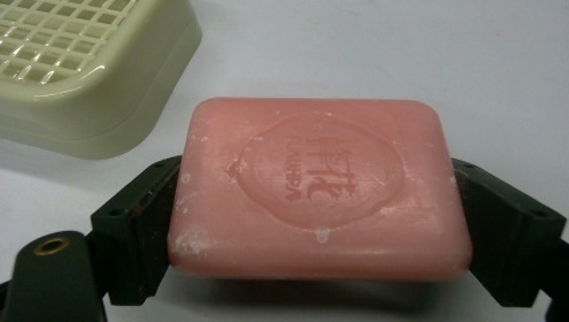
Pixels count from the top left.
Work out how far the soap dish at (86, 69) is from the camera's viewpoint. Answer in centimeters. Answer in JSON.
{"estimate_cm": 8.9}
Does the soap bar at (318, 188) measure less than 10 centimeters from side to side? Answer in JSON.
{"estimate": true}
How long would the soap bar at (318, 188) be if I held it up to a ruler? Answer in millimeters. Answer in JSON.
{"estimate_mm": 68}
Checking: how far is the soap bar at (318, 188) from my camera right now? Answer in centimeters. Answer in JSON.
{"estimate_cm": 6.9}
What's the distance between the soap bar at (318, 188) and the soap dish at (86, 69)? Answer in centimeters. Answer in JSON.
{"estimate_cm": 8.0}
